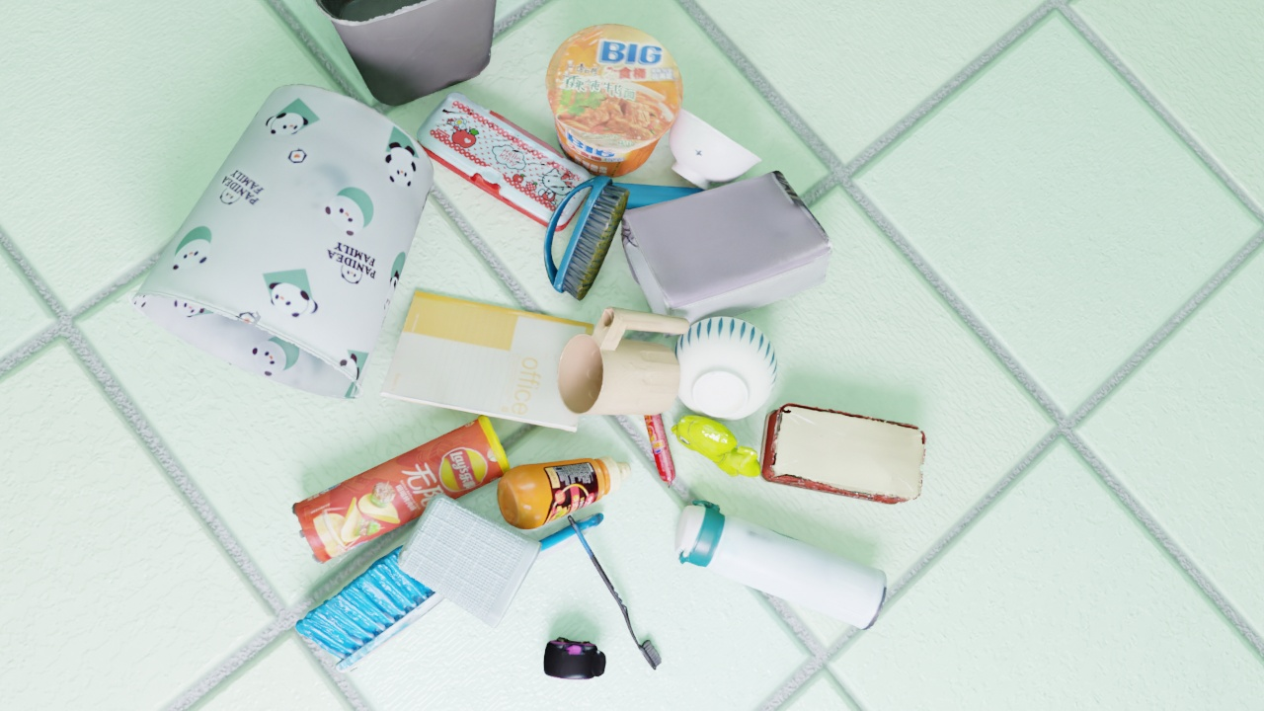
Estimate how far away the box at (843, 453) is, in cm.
99.4
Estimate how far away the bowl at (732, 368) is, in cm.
97.1
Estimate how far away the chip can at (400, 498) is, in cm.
94.2
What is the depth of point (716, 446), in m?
0.968
